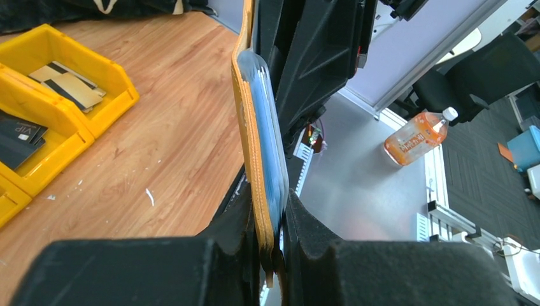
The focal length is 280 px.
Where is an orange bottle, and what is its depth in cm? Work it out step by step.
Pixel: (417, 138)
Edges: (411, 119), (433, 148)
Size in pixels = sqrt((433 - 411)^2 + (148 - 119)^2) = 36 px
Real size ≈ 9.5 cm
Depth = focal length * real size / size in pixels = 280 * 9.5 / 36 = 73.9 cm
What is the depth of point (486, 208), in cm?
249.3
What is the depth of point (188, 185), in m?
0.51
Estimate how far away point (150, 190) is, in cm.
47.5
